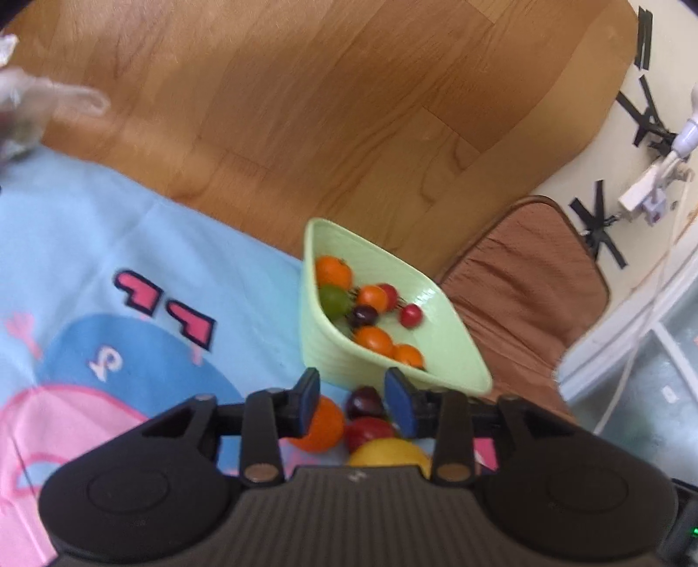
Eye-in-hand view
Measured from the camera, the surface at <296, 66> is 23.5 centimetres away.
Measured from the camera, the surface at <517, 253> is 38.7 centimetres away.
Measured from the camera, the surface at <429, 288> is 36.0 centimetres away.
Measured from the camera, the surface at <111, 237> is 18.3 centimetres away.
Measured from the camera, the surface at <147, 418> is 12.7 centimetres away.
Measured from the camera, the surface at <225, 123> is 26.7 centimetres away.
